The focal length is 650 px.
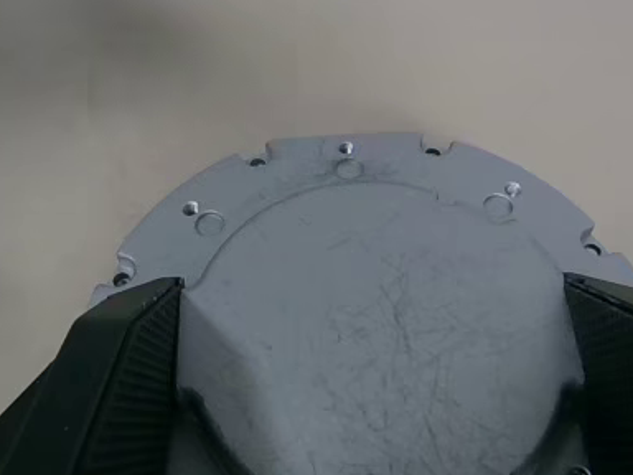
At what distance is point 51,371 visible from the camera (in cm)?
6.7

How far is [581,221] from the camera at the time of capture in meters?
0.110

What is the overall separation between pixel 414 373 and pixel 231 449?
26mm

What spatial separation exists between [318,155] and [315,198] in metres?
0.013

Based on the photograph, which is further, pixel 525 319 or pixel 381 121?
pixel 381 121

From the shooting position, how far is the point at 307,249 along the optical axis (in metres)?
0.100

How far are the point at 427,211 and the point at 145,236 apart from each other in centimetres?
4.6

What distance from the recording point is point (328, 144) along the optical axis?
11.5 cm

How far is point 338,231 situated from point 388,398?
2.7cm

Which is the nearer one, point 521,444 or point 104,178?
point 521,444

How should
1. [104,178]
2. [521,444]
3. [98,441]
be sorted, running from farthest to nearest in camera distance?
[104,178] > [521,444] > [98,441]

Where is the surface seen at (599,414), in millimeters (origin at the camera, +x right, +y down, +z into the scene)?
(36, 23, 85)

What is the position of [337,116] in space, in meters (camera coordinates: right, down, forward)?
(0.005, -0.032, 0.171)

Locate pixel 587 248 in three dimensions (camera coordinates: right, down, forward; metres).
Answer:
(0.045, 0.002, 0.109)

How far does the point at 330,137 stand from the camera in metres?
0.116

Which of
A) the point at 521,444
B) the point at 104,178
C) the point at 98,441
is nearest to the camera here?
the point at 98,441

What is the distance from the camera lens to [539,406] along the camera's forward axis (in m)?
0.088

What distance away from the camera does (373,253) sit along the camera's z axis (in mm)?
100

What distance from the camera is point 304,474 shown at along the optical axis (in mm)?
82

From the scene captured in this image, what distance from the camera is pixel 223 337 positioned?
9.2 cm

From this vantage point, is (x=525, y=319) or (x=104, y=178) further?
(x=104, y=178)

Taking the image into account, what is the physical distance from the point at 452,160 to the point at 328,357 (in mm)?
43

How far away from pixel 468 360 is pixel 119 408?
47mm
